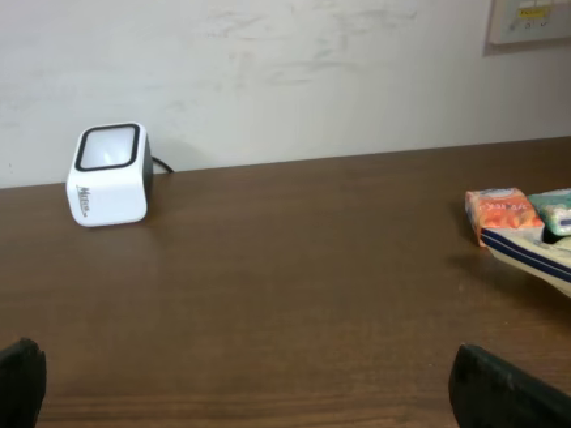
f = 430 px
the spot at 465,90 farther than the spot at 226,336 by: 27.6 cm
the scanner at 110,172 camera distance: 47.1 cm
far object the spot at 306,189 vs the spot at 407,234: The spot at 306,189
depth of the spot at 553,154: 60.7 cm
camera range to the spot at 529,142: 64.5 cm
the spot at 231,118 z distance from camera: 59.5 cm
